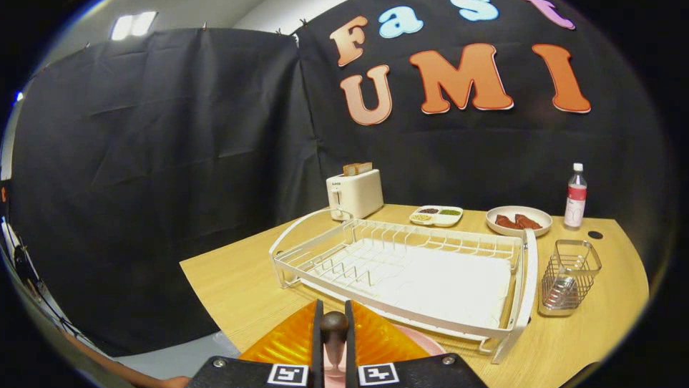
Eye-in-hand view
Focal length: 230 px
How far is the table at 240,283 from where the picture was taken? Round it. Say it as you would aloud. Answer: Forty-three centimetres
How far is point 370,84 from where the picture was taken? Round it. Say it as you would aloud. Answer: Eighty-nine centimetres
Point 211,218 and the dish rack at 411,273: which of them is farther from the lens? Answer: Point 211,218
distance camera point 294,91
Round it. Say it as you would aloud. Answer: One hundred ten centimetres
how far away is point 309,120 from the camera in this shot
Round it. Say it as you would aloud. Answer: One hundred sixteen centimetres
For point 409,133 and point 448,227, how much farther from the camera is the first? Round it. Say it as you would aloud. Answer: Twenty-five centimetres
